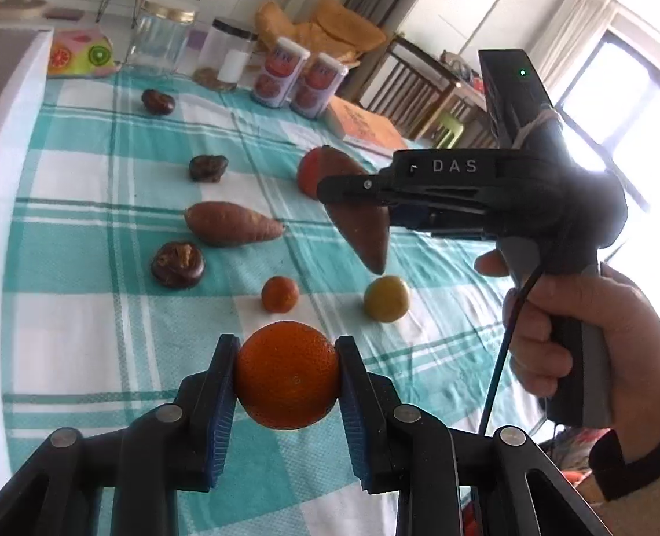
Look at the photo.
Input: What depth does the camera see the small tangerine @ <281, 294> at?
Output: The small tangerine @ <281, 294> sits about 11.5 inches away.
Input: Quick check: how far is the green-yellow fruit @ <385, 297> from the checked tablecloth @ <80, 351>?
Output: Looks like 10.7 inches.
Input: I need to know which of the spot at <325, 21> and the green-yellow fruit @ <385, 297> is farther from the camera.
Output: That would be the spot at <325, 21>.
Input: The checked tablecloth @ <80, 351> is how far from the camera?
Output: I'd say 7.4 inches.
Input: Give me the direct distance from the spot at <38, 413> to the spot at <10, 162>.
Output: I'd say 6.9 inches.
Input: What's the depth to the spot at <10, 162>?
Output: Approximately 6.7 inches.
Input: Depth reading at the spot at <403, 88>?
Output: The depth is 87.3 inches.
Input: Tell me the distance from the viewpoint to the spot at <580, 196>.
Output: It's roughly 5.4 inches from the lens.
